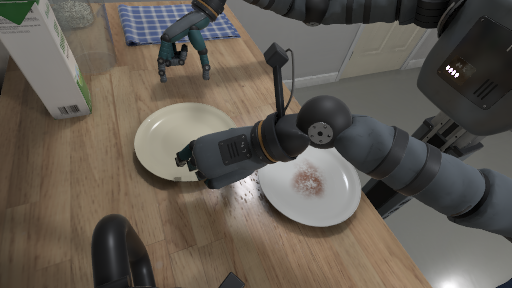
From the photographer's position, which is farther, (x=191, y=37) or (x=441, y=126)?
(x=441, y=126)

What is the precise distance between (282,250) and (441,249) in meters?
1.50

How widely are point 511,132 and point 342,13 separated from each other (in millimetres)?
2591

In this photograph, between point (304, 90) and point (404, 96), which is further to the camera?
point (404, 96)

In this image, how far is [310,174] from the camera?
0.50 meters

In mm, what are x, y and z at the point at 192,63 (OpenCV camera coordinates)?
(-170, -216, 680)

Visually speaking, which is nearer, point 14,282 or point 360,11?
point 14,282

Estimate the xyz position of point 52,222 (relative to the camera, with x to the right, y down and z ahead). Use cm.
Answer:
(-30.8, 11.9, 38.4)

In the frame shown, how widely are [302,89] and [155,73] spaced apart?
169.6cm

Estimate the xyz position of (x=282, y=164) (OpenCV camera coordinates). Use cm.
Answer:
(5.3, 4.1, 50.5)

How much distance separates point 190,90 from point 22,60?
0.980 ft

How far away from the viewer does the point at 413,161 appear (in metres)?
0.26

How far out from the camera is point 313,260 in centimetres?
40.4

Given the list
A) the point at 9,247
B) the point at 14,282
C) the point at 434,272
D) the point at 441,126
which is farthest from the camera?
the point at 434,272

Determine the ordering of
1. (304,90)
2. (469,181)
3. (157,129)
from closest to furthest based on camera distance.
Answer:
(469,181)
(157,129)
(304,90)

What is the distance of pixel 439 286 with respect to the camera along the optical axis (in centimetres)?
130.3

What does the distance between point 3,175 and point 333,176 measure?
22.72 inches

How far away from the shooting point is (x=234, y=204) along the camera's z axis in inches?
17.49

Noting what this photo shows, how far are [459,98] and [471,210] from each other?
355 millimetres

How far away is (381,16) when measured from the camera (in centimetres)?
59.4

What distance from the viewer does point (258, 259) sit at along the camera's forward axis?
0.39m

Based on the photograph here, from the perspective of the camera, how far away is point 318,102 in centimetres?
27.7

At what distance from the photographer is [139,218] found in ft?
1.33
